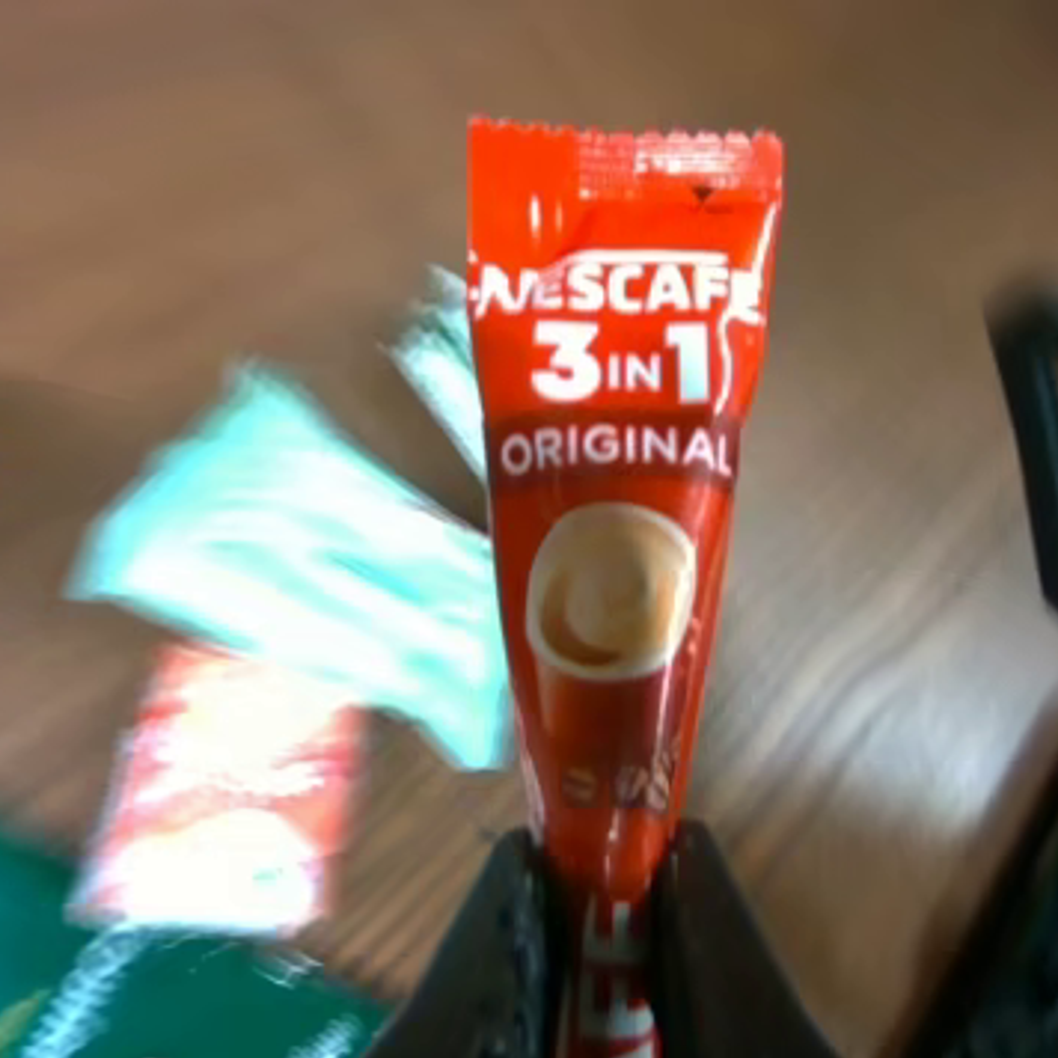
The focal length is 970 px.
Is the measured width of the red-and-white packet at pixel x=224, y=827 below 0.032 metres? Return a boolean. false
Down or up in the picture: which way must the red-and-white packet at pixel x=224, y=827 go to end up at the pale mint packet at pixel x=268, y=545? up
Say right or left: which way should the red-and-white packet at pixel x=224, y=827 move to be centred horizontally in this photo? right
Does the pale mint packet at pixel x=268, y=545 need to be pushed right or left to be horizontally centred in the photo? right
